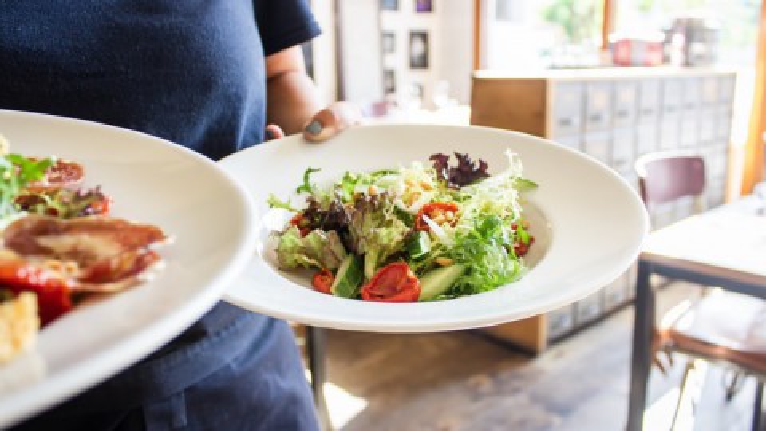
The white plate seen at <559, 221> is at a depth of 64.8 cm.
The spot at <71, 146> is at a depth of 54.7 cm.
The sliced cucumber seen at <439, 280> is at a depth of 61.4 cm.
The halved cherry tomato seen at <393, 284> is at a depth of 59.2 cm.
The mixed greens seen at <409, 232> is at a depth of 65.6 cm.
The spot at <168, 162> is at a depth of 51.3 cm.
